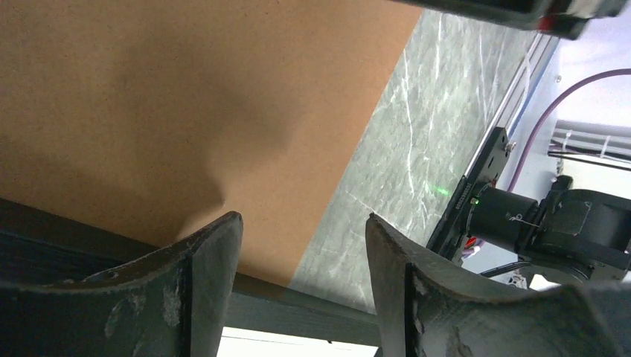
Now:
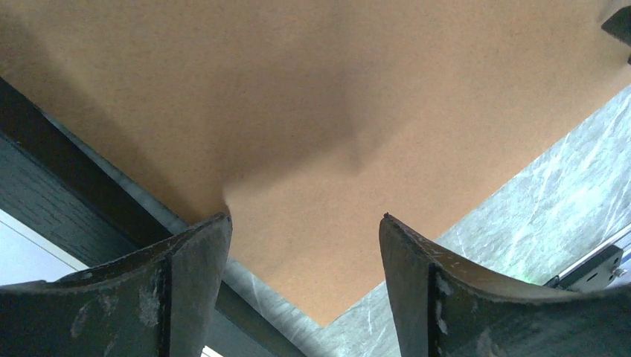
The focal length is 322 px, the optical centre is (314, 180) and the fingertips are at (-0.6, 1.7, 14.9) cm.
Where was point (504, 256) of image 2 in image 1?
[405, 186]
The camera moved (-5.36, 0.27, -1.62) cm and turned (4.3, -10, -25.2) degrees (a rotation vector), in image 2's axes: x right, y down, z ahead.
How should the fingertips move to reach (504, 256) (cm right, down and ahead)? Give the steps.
Match in image 1: (405, 186)
Lens distortion: small
Corrected for the turn = (405, 186) rotated by (-4.3, 10, 25.2) degrees = (451, 265)
Disparity in x = 451 - 504 = -53 px
Pixels from centre = 451 - 314 = 137 px
Depth = (focal length · move right - pixels from centre · move ahead) / disparity = (322 · (-5.36) - 137 · (-1.62)) / (-53) = (-1725.92 - (-221.94)) / (-53) = -1503.98 / (-53) = 28.4 cm
Right of the camera ≈ 16.9 cm
Down from the camera ≈ 6.8 cm
Offset = (right, down, depth) - fingertips = (16.9, 6.8, 28.4) - (-0.6, 1.7, 14.9) = (17.5, 5.1, 13.5) cm
Between the fingers? no
